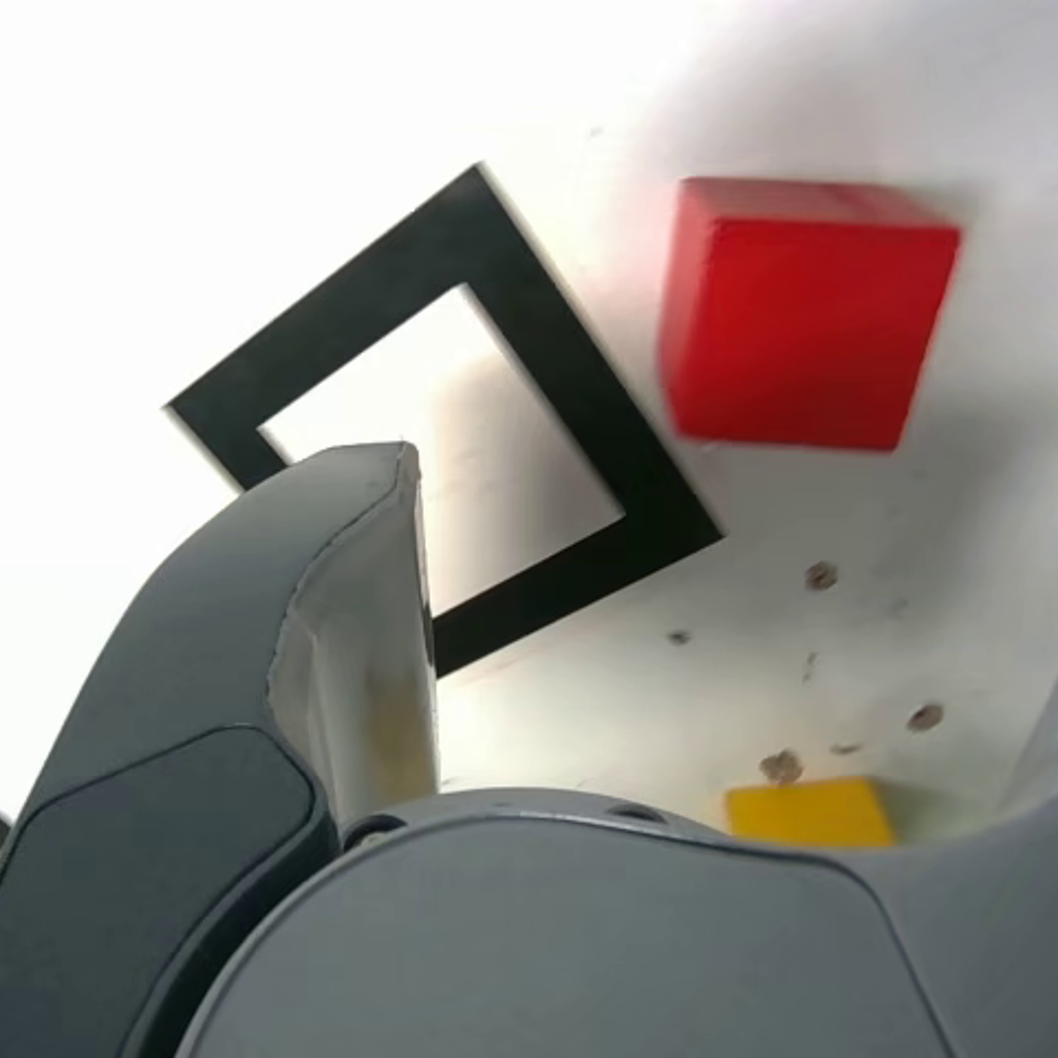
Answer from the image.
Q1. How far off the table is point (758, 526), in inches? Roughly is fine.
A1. 0

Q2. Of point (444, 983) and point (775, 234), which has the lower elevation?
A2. point (775, 234)

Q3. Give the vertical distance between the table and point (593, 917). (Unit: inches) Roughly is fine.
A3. 6

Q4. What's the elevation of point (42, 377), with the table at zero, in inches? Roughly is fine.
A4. 0

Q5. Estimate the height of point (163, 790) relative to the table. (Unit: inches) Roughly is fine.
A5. 6

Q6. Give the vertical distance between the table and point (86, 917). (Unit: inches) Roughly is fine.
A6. 6

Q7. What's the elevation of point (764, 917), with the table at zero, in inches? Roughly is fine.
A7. 6

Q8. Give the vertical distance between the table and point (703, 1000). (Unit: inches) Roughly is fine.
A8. 6

